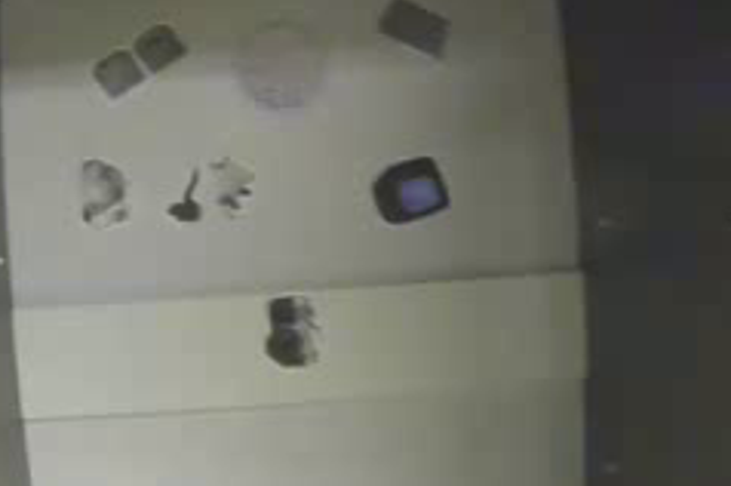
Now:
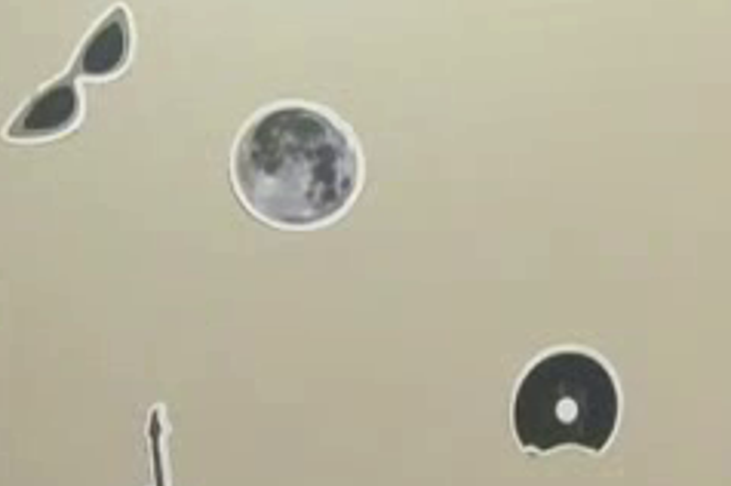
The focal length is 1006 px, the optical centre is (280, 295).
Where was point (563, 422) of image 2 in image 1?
moved
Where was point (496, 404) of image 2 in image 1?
moved
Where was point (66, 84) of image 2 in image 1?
moved
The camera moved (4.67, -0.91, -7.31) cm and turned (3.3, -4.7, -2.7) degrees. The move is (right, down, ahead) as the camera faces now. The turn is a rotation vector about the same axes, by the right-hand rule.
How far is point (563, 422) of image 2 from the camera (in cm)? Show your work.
Same point in image 1: it moved, so can't triangulate
Depth ≈ 32.0 cm
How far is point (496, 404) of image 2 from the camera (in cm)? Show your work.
Same point in image 1: it moved, so can't triangulate
Depth ≈ 31.9 cm
